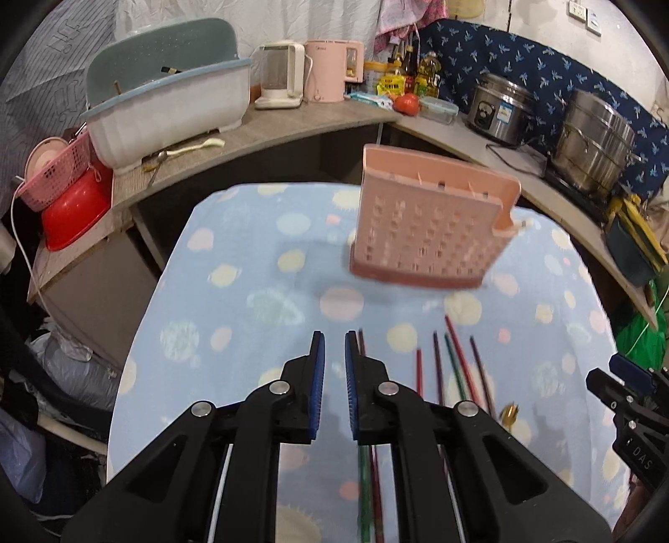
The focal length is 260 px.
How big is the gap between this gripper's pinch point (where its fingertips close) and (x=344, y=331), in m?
0.144

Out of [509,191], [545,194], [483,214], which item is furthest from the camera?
[545,194]

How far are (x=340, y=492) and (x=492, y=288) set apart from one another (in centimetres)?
31.4

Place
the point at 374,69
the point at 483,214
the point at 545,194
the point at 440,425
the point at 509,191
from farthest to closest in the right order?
the point at 374,69 > the point at 545,194 > the point at 509,191 > the point at 483,214 > the point at 440,425

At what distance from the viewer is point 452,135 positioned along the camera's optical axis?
70.0cm

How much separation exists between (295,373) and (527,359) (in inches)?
12.26

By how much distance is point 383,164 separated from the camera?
10.00 inches

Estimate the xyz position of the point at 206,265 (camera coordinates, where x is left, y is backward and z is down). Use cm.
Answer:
(17.2, -31.5, -0.8)

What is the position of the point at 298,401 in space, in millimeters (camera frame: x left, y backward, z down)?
(11, -73, 41)

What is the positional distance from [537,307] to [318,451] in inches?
13.63

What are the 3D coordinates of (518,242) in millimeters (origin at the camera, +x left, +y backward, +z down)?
(-329, -374, -53)

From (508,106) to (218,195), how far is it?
0.950m

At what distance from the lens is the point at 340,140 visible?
2.959ft

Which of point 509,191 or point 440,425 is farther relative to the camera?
point 509,191

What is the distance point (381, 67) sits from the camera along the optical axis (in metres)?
0.776

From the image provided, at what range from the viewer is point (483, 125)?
0.721m

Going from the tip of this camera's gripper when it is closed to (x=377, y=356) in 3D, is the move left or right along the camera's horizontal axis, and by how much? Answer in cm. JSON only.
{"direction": "right", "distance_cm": 4.4}

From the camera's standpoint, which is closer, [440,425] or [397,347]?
[440,425]

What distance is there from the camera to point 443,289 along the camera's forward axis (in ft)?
1.018

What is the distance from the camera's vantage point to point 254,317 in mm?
273

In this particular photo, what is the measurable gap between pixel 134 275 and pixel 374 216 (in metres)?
0.564

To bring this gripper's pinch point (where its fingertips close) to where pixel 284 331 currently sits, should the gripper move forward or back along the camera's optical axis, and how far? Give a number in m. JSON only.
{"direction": "forward", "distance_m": 0.135}

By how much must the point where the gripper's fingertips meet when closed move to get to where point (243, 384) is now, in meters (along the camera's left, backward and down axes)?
(0.089, -0.094, 0.077)

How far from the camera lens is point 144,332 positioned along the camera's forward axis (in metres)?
0.244

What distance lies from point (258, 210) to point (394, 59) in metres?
1.101

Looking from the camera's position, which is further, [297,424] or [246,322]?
[246,322]

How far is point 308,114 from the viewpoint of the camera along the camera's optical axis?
1.995 feet
